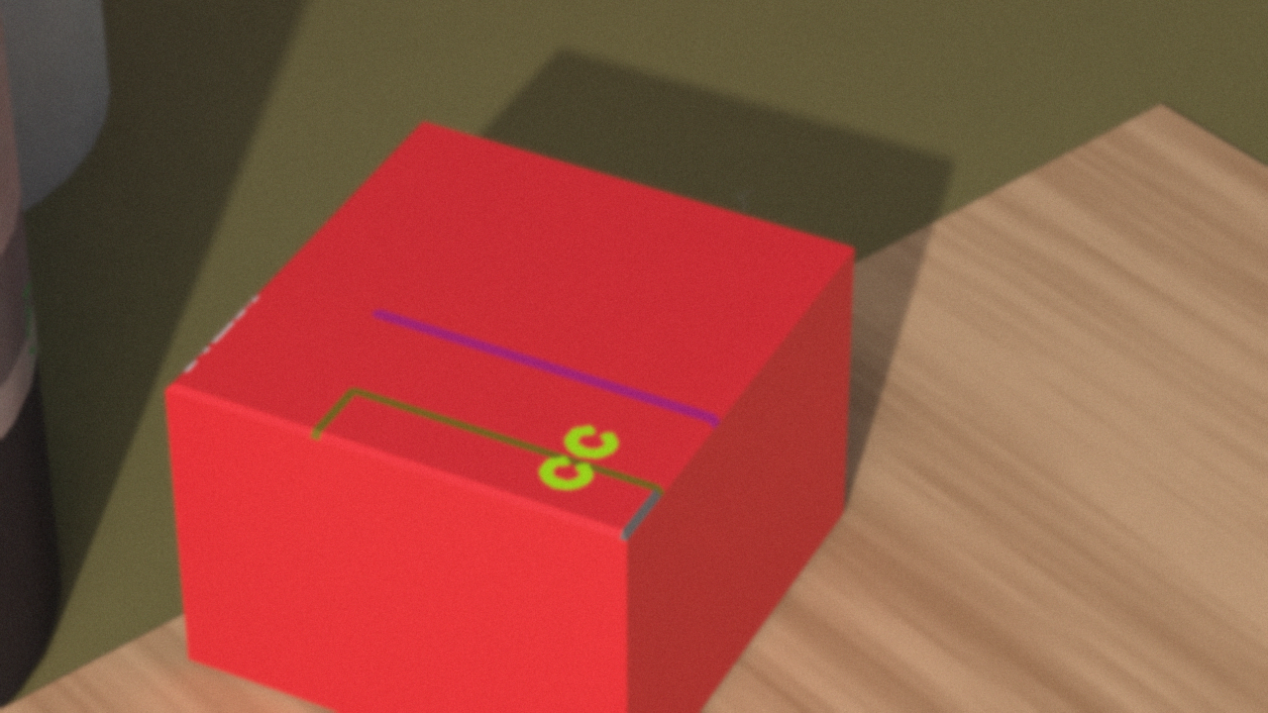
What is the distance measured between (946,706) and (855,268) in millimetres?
96

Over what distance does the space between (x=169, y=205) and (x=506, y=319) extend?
0.385 ft

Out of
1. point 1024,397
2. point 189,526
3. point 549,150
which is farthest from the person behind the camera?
point 549,150

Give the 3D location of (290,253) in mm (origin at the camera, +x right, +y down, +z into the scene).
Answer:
(-51, -15, 628)

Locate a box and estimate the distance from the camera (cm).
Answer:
(511,443), 51.5 cm

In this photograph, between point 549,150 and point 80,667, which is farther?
point 549,150

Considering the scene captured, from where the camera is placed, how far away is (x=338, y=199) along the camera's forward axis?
2.096 ft

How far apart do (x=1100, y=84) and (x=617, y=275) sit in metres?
0.147

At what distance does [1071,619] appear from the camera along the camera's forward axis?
0.560 metres

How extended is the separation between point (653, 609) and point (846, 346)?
57 millimetres

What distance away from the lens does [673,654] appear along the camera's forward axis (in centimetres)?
52.9

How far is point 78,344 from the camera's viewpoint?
0.610m

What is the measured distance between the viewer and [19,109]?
626mm

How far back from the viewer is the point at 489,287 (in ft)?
1.773

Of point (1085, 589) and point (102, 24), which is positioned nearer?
point (1085, 589)

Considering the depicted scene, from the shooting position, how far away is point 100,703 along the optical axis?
21.53 inches

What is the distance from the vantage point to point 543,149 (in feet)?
2.131

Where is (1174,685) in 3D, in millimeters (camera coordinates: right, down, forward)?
(71, 43, 550)
